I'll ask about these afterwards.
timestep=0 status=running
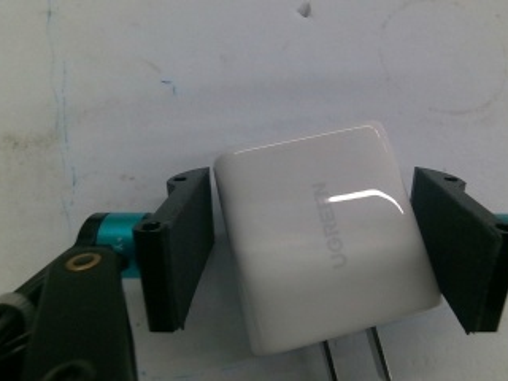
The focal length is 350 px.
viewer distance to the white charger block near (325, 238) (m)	0.079
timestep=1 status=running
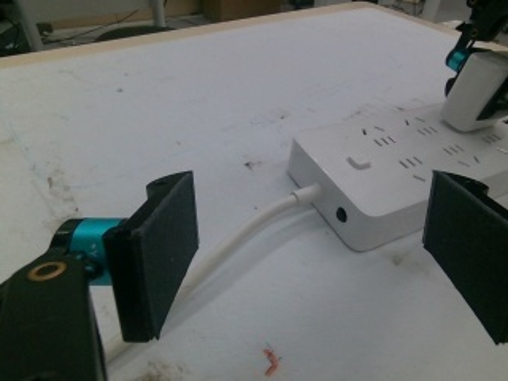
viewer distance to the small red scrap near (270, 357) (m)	0.149
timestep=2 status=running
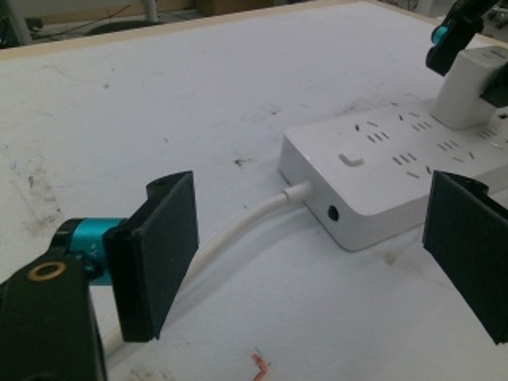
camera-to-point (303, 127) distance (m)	0.226
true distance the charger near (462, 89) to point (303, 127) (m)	0.112
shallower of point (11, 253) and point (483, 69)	point (11, 253)
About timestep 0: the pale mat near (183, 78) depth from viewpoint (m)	0.122
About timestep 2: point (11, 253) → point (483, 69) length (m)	0.291
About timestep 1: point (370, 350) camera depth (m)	0.153
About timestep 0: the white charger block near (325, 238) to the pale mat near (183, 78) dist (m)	0.077
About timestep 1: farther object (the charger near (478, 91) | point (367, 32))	point (367, 32)
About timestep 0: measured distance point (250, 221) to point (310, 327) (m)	0.028
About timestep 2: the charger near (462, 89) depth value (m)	0.223
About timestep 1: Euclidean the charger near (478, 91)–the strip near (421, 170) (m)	0.080
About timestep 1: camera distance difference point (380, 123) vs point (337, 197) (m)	0.055
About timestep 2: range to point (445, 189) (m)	0.093
